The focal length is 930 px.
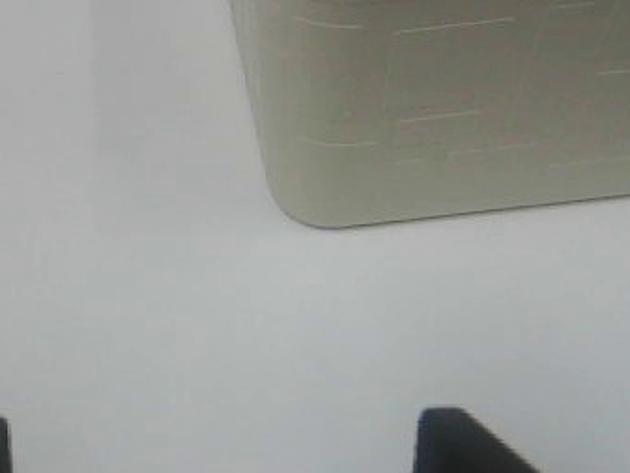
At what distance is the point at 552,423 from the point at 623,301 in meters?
0.075

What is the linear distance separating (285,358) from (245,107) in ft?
0.538

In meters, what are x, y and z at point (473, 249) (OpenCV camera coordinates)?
(0.074, 0.006, 0.455)

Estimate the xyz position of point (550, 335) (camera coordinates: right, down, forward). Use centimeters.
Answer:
(10.2, 4.3, 42.5)

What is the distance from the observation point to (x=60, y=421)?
0.384 metres

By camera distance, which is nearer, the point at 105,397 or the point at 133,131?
the point at 105,397

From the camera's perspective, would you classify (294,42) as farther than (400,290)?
No

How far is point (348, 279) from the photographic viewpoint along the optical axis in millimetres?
439

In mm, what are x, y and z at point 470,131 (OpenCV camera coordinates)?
(66, -45, 412)

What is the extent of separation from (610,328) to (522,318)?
3.7cm

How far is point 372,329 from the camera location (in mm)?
422

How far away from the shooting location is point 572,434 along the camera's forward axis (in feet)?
1.294

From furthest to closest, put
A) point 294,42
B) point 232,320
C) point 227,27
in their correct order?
point 227,27, point 232,320, point 294,42

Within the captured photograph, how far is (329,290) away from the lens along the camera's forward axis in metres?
0.435

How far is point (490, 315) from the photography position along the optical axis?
431 millimetres

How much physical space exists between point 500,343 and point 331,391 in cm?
7.8

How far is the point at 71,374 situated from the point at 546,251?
0.227 meters

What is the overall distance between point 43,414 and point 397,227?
189 mm

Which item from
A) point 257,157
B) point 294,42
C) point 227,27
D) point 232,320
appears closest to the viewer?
point 294,42

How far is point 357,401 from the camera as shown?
398 mm

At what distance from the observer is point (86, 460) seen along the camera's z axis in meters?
0.374

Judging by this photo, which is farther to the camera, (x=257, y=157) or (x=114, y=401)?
(x=257, y=157)

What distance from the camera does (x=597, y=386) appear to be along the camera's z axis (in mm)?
409
